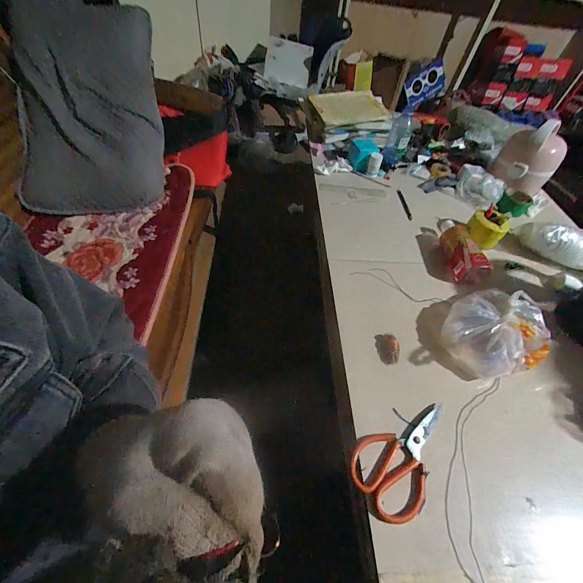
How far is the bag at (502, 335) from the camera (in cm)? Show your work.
Opposite edges: (439, 335), (551, 335)
Actual size ≈ 21.1 cm
Size in pixels = 551 - 439 = 112 px
Focal length ≈ 290 px
Distance = focal length * actual size / size in pixels = 290 * 21.1 / 112 = 54.6 cm
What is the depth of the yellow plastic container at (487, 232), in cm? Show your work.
Opposite edges: (465, 226), (510, 226)
Actual size ≈ 11.3 cm
Size in pixels = 510 - 465 = 45 px
Distance = focal length * actual size / size in pixels = 290 * 11.3 / 45 = 72.8 cm
